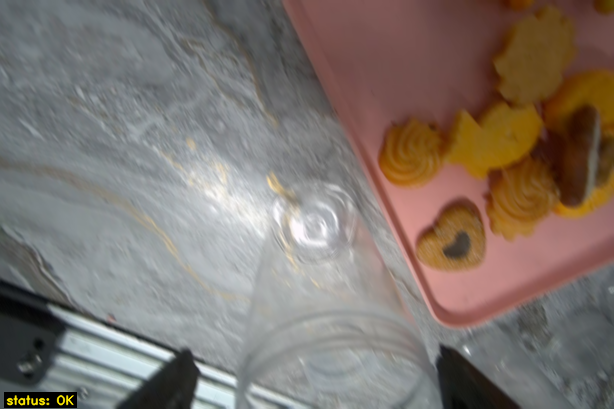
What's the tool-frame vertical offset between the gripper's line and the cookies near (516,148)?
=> Looks like 5.7 cm up.
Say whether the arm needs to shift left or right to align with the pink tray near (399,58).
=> I'd say right.
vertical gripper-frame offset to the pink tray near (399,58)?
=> Go 10.1 cm up.
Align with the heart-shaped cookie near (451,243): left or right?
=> The answer is right.
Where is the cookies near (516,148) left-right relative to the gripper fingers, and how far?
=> It's 11.5 cm right.
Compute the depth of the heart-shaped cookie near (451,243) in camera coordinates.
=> Roughly 18.1 cm.
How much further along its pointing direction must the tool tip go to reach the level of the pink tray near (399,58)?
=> 10.3 cm along the approach axis.
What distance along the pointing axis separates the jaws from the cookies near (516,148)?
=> Around 8.8 cm to go.
